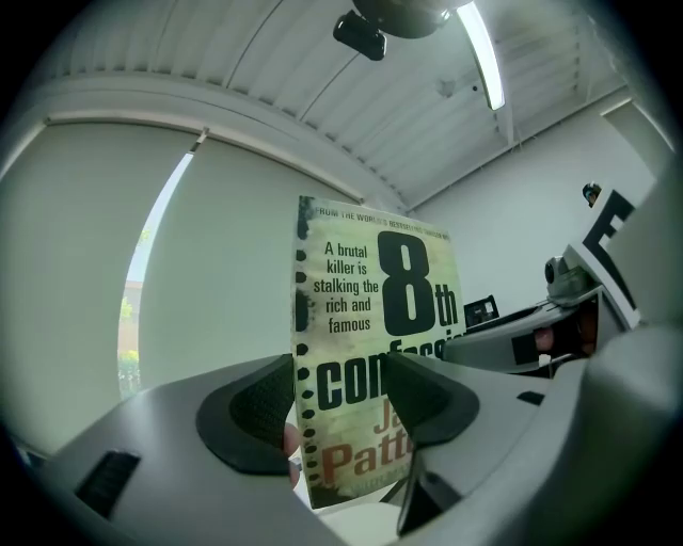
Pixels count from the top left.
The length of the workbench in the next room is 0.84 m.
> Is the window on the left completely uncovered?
No, pale blinds cover most of it, leaving only a narrow gap.
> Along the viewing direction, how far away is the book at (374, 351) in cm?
10 cm
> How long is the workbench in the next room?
The workbench in the next room is 0.84 m long.
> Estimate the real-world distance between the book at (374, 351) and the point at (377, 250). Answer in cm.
7 cm
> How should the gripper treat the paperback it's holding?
It should grip the paperback firmly enough that it doesn't slip, but gently enough not to crease the cover or bend the pages.
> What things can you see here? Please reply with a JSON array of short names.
["book", "gripper jaws", "window blinds", "ceiling light", "wall", "ceiling", "fingertips"]
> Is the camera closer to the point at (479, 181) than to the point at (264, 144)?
no
